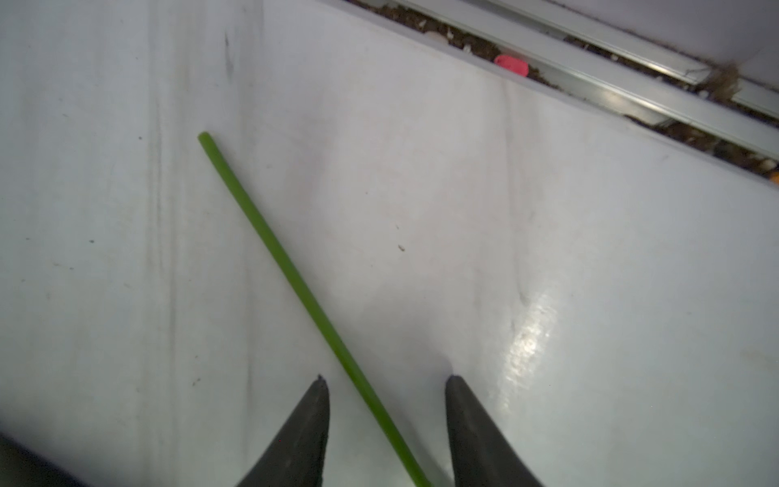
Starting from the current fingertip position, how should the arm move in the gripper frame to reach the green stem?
left by 4.9 centimetres, then up by 4.6 centimetres, then forward by 3.2 centimetres
